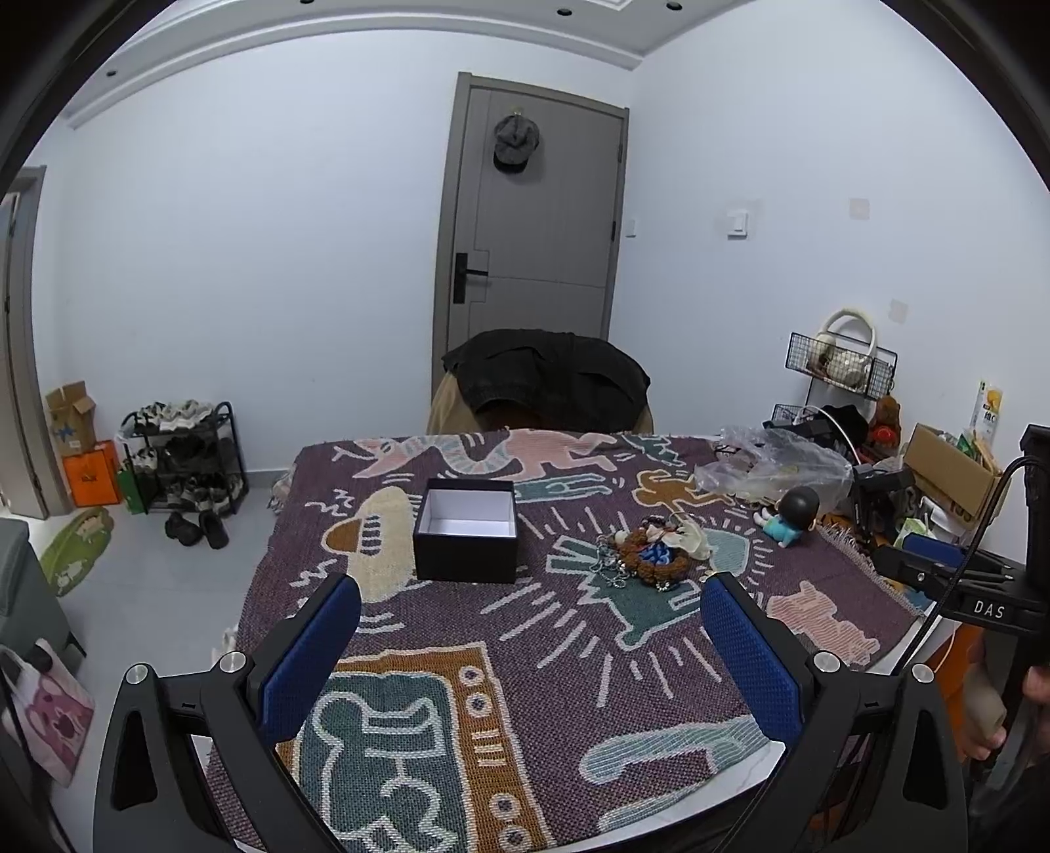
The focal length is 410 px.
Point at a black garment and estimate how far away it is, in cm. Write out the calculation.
Location: (574, 380)
Opposite edges: (444, 358), (646, 396)
Apparent size = √((646 - 444)² + (396 - 358)²) = 206 px
Actual size ≈ 48.5 cm
Depth = focal length × actual size / apparent size = 410 × 48.5 / 206 = 96.5 cm
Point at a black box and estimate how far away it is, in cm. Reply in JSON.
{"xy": [464, 537], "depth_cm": 37.6}
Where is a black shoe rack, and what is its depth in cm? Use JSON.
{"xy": [205, 451], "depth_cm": 142.1}
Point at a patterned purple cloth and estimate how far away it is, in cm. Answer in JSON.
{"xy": [552, 709], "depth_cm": 27.0}
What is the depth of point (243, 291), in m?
1.369
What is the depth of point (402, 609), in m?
0.352
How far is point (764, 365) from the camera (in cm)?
107.9
